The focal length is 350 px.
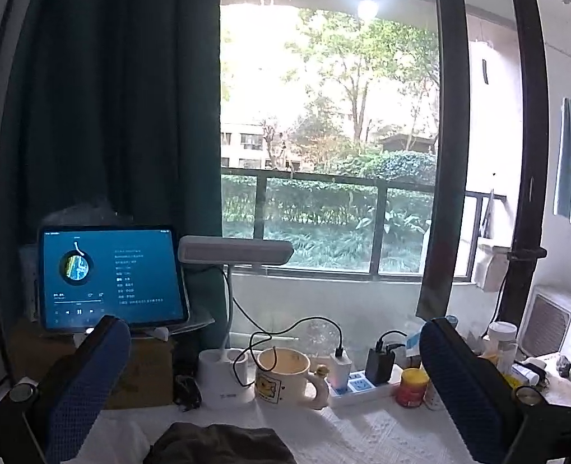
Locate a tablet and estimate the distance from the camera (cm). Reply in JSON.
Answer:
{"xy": [110, 277], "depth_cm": 45.7}

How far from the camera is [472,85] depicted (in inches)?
25.22

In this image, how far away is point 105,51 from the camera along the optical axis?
1.447ft

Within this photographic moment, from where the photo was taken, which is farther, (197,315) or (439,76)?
(439,76)

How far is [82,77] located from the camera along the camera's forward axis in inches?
17.14

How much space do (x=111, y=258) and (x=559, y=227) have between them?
2.780 metres

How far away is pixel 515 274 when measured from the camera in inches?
25.54

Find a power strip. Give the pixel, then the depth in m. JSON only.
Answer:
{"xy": [362, 386], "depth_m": 0.574}

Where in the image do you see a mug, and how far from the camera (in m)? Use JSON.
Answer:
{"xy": [284, 375], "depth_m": 0.515}

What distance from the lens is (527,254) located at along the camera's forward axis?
62.1cm

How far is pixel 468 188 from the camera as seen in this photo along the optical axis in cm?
67.6

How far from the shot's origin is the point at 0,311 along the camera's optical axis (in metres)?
0.382

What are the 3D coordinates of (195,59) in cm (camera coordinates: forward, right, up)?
(42.8, -12.5, 24.1)

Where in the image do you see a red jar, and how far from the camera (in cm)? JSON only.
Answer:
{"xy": [410, 386], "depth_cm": 53.5}

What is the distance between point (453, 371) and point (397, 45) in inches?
28.10

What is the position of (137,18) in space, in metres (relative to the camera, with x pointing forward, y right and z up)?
(0.402, -0.216, 0.313)

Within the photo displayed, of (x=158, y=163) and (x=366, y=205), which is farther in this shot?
(x=366, y=205)

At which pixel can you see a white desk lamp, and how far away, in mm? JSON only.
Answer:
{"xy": [233, 255], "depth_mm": 414}

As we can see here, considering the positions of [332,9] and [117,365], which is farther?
[332,9]

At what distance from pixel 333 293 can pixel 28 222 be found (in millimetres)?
606

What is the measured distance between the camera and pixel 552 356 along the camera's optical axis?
25.20 inches

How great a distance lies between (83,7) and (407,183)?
2.272ft
